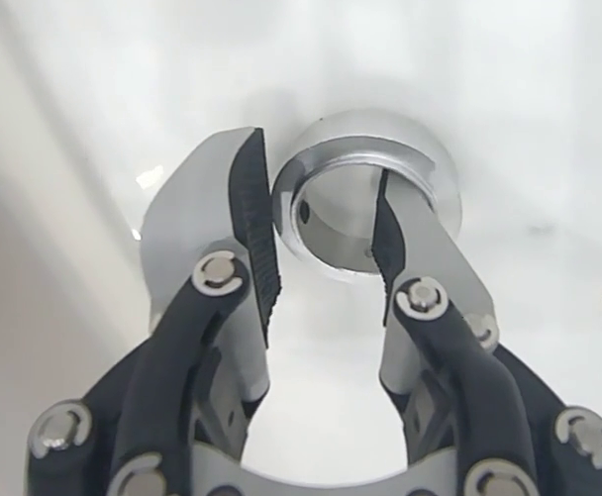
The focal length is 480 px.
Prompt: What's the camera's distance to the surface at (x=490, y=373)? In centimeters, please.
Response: 7.6 centimeters

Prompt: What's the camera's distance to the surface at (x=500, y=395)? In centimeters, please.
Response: 7.4 centimeters

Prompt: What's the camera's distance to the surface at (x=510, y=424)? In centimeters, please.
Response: 7.2 centimeters

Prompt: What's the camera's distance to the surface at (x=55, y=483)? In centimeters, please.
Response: 7.2 centimeters

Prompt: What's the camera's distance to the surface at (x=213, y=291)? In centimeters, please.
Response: 8.7 centimeters

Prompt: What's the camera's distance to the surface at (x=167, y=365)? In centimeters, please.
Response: 7.8 centimeters

